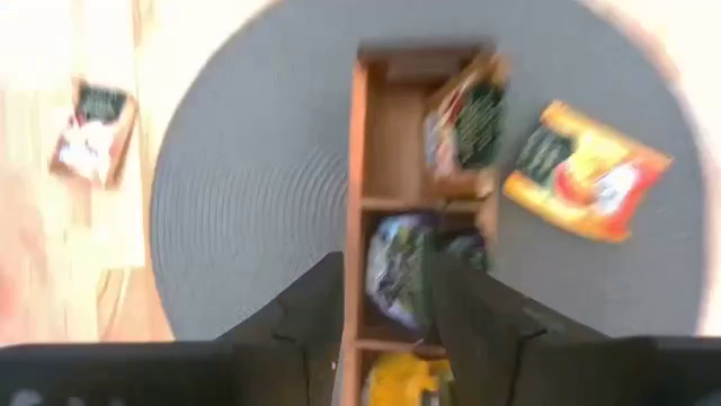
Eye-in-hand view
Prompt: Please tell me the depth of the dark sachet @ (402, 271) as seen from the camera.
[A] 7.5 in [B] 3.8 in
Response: [A] 7.5 in

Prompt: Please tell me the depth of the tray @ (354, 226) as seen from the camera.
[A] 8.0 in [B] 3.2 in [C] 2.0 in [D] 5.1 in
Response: [A] 8.0 in

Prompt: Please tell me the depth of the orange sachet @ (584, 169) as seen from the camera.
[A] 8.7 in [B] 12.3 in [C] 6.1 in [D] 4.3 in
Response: [A] 8.7 in

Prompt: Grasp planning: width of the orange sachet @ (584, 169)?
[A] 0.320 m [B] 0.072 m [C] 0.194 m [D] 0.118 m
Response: [B] 0.072 m

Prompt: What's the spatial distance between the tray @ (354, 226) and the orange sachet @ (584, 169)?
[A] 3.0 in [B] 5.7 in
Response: [B] 5.7 in

